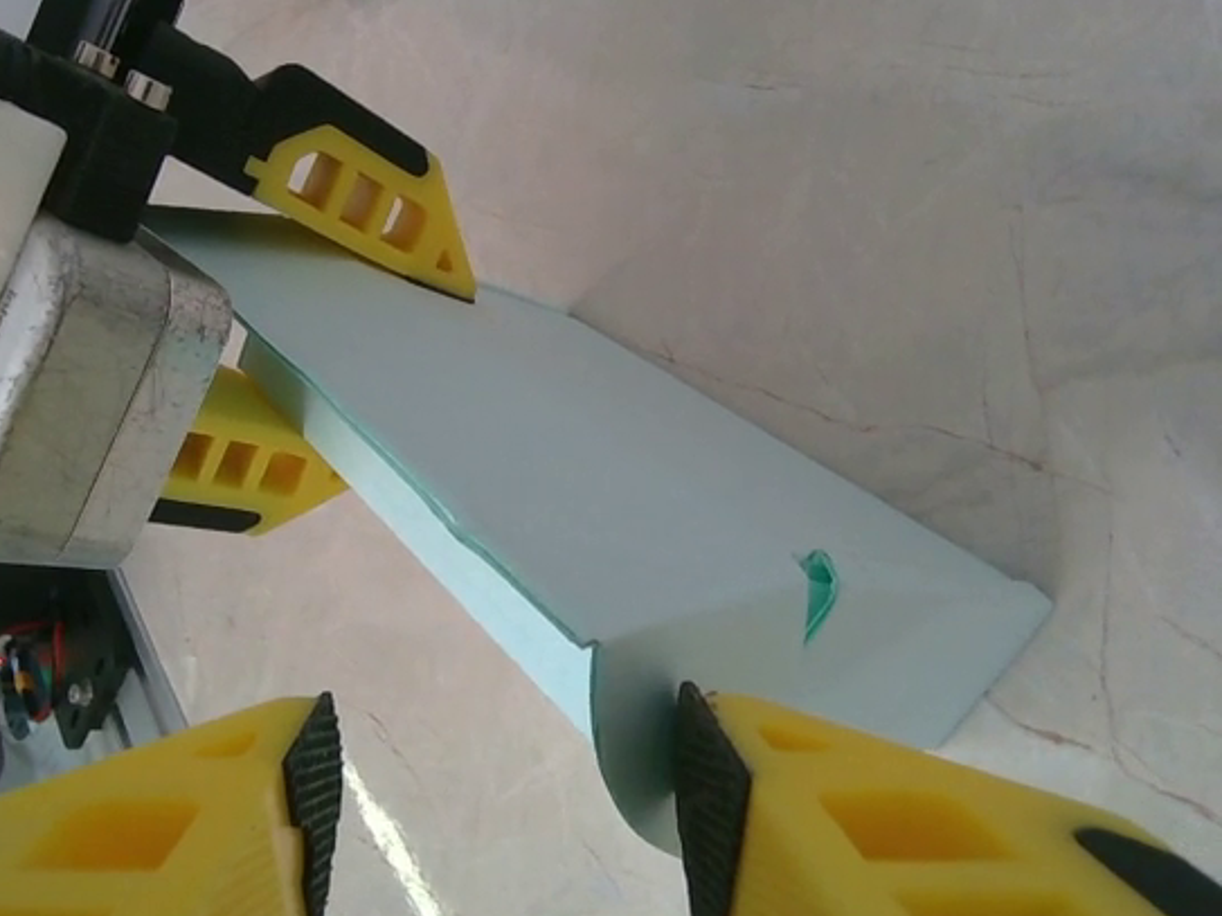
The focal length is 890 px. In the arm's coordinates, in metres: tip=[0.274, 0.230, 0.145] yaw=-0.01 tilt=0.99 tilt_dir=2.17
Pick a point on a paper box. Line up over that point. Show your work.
Paper box: pixel (683, 518)
Where the gripper would land: (917, 704)
Offset right in the picture ~ 0.000 m
Offset up in the picture ~ 0.029 m
Picture right, in the arm's axes = (cos(yaw), sin(yaw)) = (cos(-0.01), sin(-0.01)) = (1.000, -0.010)
Picture up, in the arm's axes = (-sin(yaw), cos(yaw)) = (0.010, 1.000)
Move = offset right * picture right + offset up * picture up = 0.000 * (1.000, -0.010) + 0.029 * (0.010, 1.000) = (0.000, 0.029) m
Goal = tip + move = (0.274, 0.230) + (0.000, 0.029) = (0.274, 0.259) m
Length of the move = sqrt(0.000**2 + 0.029**2) = 0.029 m
Already lined up (within 0.02 m)? 0.029 >= 0.02, so no
